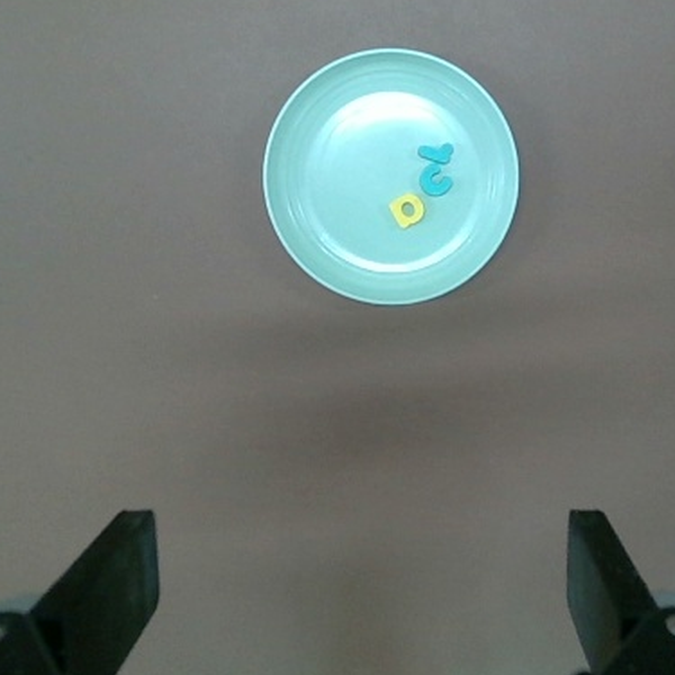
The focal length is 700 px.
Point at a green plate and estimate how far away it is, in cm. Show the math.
Pixel: (315, 225)
Edge pixels: (263, 177), (519, 177)
Apparent span = 519 - 263 = 256 px
Actual span ≈ 19.8 cm
Depth = focal length · actual span / apparent span = 700 · 19.8 / 256 = 54.1 cm
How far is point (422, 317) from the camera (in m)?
0.582
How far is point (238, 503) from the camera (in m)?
0.606
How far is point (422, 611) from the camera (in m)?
0.622
